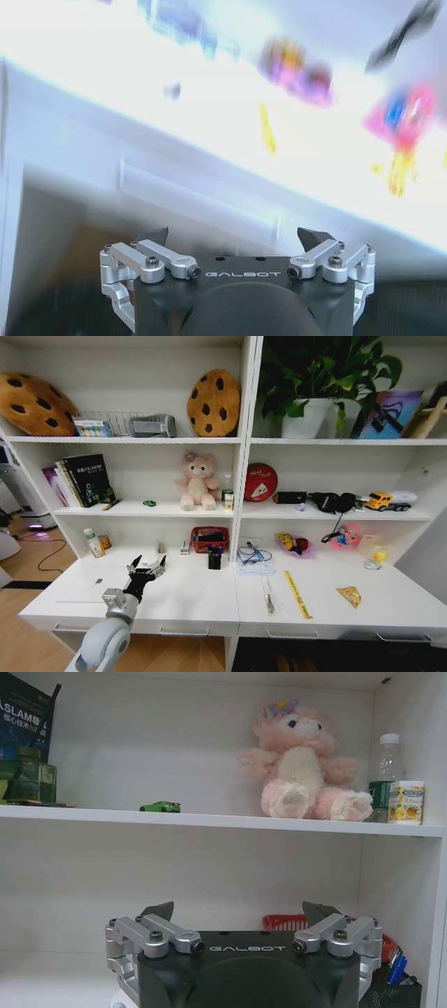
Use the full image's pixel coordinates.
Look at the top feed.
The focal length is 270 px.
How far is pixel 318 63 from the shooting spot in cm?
68.6

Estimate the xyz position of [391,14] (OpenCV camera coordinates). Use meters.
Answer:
(0.385, -0.349, 0.609)

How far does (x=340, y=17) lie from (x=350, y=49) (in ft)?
0.260

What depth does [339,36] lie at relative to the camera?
2.130ft

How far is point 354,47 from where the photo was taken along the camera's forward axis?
2.156 ft

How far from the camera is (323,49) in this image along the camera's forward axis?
2.199 ft

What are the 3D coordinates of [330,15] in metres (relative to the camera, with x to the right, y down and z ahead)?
(0.254, -0.357, 0.626)

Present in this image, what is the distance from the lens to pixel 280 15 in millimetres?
641

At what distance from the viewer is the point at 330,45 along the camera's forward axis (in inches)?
26.10

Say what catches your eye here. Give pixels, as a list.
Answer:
- drawer handle [195,197]

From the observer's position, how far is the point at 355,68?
0.682 m

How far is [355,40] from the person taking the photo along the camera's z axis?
0.648 metres
